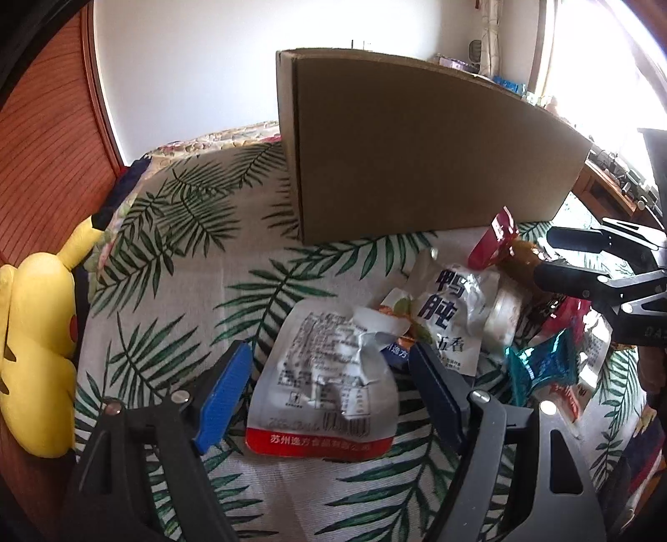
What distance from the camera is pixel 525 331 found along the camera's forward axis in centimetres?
13.8

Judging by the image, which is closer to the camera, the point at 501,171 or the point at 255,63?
the point at 501,171

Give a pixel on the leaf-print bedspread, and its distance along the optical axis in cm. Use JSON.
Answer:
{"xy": [175, 267], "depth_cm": 16.2}

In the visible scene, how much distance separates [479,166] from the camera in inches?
5.65

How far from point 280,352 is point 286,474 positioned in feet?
0.198

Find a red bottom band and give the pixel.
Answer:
[319,446]

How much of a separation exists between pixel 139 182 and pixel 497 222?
906 mm

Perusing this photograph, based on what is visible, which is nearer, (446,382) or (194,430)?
(194,430)

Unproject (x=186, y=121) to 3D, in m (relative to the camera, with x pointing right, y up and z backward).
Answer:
(-1.065, 1.136, -1.400)

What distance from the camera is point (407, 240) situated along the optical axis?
0.185 m

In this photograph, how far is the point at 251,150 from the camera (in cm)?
27.7

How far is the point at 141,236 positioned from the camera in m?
0.182

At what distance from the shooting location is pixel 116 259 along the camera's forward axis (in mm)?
165

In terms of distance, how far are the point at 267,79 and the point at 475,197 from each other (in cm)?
187.1

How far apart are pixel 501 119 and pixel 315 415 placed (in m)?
0.195

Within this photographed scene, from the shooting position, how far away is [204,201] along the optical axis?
0.212 metres

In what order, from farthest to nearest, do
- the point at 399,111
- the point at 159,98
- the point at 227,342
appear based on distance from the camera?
the point at 159,98, the point at 227,342, the point at 399,111

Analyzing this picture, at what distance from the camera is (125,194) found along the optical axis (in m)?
0.559

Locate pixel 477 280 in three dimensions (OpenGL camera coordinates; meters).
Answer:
(0.089, -0.002, -0.138)
